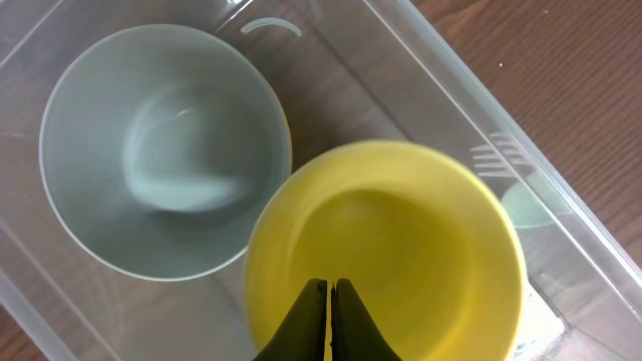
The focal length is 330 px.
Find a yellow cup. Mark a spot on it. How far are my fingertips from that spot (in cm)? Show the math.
Where the fingertips would meet: at (320, 295), depth ≈ 9.5 cm
Yellow cup: at (382, 219), depth ≈ 14.1 cm
Forward = object depth − fingertip depth = 14.1 − 9.5 = 4.6 cm
Right of the fingertips ≈ 2.6 cm
Down from the fingertips ≈ -1.7 cm
Distance = √(forward² + right² + down²) = √(4.6² + 2.6² + (-1.7)²) = 5.6 cm
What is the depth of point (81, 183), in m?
0.171
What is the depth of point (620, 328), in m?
0.203
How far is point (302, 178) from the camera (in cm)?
11.6
